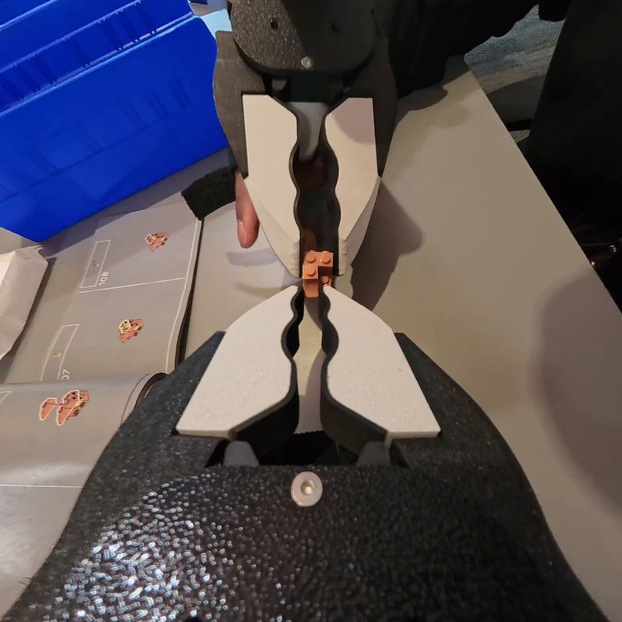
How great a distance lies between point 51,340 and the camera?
0.780 feet

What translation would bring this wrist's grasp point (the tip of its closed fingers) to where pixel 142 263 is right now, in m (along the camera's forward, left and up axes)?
(0.108, 0.161, 0.035)

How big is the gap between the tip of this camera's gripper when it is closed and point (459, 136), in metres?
0.225

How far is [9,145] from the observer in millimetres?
216

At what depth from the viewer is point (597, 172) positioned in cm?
18.6

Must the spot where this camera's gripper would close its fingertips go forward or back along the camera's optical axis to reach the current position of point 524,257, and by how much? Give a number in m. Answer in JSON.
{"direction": "forward", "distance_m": 0.043}

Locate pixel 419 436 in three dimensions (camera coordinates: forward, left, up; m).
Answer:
(0.062, -0.026, -0.030)

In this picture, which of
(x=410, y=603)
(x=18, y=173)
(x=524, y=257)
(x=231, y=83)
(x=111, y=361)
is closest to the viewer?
(x=410, y=603)

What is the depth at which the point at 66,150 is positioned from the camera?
0.771 ft

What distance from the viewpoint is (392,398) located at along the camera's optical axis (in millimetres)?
71

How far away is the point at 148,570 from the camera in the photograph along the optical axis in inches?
1.56

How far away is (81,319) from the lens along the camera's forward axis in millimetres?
235

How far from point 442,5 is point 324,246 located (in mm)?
224

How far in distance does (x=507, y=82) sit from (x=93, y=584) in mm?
2030

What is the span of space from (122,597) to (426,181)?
276 mm

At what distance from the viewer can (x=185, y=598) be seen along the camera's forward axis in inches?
1.47

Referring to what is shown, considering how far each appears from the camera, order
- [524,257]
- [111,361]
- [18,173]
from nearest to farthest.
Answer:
[524,257]
[111,361]
[18,173]

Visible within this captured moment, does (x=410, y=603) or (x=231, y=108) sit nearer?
(x=410, y=603)

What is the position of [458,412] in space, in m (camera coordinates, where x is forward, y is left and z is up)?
(0.067, -0.038, -0.026)

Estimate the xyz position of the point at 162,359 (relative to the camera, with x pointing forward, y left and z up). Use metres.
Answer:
(0.200, 0.114, -0.037)

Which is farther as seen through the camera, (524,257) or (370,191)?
(524,257)

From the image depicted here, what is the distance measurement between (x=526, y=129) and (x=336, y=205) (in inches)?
16.73

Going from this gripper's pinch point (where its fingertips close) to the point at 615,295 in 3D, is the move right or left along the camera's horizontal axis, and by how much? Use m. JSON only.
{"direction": "right", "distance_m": 0.211}

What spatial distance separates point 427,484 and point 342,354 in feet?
0.137

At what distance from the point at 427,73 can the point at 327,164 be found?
0.219 meters

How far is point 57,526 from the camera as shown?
0.536 ft

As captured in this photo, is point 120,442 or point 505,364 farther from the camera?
point 505,364
